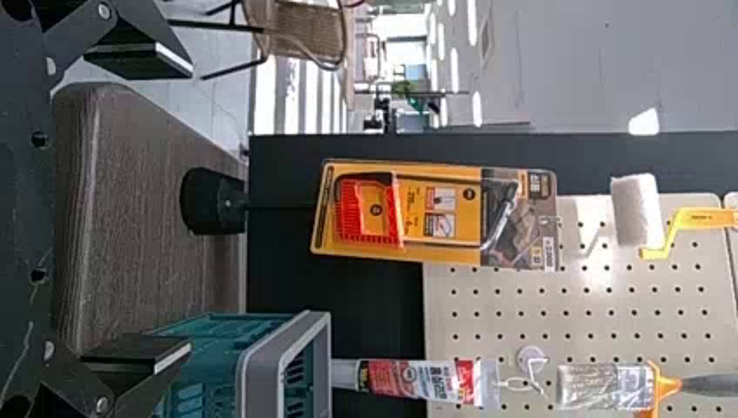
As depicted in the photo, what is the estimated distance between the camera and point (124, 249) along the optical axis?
31.6 centimetres

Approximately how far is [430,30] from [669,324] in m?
4.49

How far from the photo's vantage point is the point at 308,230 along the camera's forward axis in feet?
1.81

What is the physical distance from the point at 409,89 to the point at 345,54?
294.3cm

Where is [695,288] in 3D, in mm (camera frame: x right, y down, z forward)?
(423, 105, 484)

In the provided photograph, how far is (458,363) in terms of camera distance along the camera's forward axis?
0.42 metres

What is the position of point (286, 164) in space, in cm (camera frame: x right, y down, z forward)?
(-12.7, -6.6, 57.5)

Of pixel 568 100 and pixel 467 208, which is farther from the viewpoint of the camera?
pixel 568 100

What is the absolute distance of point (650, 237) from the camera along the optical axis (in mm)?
398

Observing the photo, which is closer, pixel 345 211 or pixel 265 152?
pixel 345 211

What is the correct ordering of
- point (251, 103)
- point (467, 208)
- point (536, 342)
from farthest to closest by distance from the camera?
point (251, 103), point (536, 342), point (467, 208)

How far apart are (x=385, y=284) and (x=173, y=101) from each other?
135.9cm

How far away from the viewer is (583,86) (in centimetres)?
302.1

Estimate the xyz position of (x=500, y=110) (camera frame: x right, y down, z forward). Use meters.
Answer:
(1.173, -0.871, 3.366)

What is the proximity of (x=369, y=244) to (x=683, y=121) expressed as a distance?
3.45 m

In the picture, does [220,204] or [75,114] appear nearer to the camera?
[75,114]

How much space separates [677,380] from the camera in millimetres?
404

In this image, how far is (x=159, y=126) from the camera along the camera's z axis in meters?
0.37

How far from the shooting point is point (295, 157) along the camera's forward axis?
577mm

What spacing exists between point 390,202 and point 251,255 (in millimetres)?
239

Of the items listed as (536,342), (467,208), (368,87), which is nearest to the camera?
(467,208)

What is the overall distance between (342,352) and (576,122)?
123.31 inches

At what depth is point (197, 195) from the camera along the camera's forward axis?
422mm
